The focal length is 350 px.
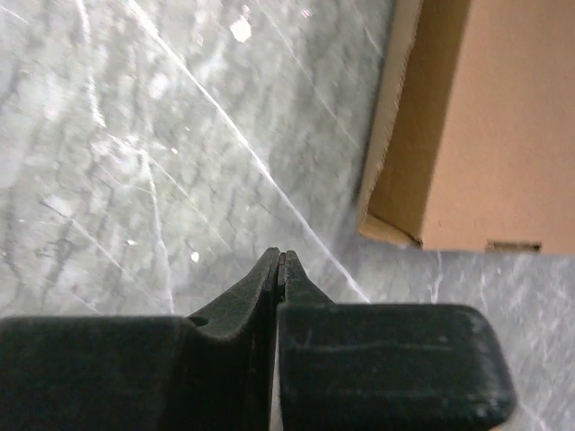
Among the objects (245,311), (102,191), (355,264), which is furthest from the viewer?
(355,264)

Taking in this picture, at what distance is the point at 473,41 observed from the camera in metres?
0.115

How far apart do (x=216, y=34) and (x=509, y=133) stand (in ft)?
0.386

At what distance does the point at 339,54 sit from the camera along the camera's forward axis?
0.155 m

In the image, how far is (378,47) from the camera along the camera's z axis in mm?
159

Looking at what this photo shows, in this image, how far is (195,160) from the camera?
14.9 cm

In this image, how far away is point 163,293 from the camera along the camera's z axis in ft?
0.525

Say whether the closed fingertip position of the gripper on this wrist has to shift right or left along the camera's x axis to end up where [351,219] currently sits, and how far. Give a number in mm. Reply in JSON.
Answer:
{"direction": "right", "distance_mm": 32}

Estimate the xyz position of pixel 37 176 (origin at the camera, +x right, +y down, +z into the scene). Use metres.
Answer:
(-0.099, -0.014, 0.134)

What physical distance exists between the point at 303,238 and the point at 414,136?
7.1cm

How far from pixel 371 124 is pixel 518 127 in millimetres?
61

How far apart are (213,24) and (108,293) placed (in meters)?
0.121

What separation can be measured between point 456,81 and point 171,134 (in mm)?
108

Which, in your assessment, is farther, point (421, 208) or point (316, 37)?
point (316, 37)

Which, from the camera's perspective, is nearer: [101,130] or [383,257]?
[101,130]

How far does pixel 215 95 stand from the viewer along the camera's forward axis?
14.5cm

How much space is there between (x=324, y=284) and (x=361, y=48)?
114mm

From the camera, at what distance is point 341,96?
16.0 centimetres

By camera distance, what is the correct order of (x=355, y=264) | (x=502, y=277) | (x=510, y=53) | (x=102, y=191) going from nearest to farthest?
(x=510, y=53)
(x=102, y=191)
(x=355, y=264)
(x=502, y=277)

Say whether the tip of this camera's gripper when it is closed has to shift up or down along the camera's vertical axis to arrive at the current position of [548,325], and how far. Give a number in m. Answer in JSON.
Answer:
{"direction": "down", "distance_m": 0.062}

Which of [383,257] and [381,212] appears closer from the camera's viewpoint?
[381,212]

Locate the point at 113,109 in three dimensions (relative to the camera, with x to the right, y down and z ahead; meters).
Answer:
(-0.070, -0.040, 0.135)

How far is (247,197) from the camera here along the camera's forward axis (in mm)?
160

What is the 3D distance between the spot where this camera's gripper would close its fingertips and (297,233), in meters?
0.024

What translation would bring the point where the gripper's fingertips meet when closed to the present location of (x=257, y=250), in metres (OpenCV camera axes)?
(-0.014, 0.001, 0.018)

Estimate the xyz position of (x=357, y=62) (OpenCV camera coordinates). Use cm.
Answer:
(2.8, -6.8, 15.8)

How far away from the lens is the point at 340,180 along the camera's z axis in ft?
0.560
